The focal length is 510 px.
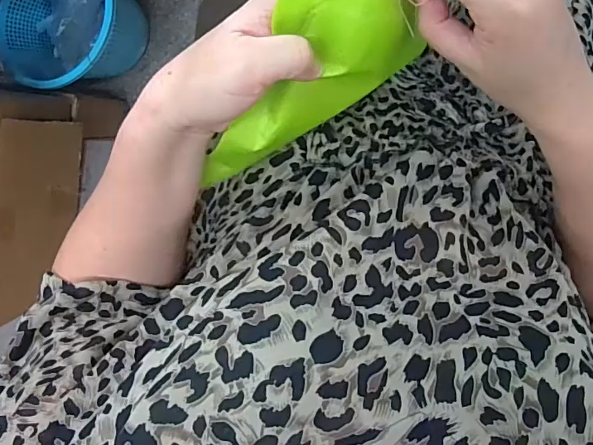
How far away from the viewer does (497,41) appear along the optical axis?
213 mm

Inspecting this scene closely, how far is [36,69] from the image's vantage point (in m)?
0.951

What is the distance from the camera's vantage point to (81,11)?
0.868 m

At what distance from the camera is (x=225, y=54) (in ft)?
0.723

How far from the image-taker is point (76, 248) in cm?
33.4

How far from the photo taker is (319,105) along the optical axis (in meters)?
0.278

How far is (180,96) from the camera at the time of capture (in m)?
0.243

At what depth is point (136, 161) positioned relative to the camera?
0.907ft

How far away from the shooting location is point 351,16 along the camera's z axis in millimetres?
225
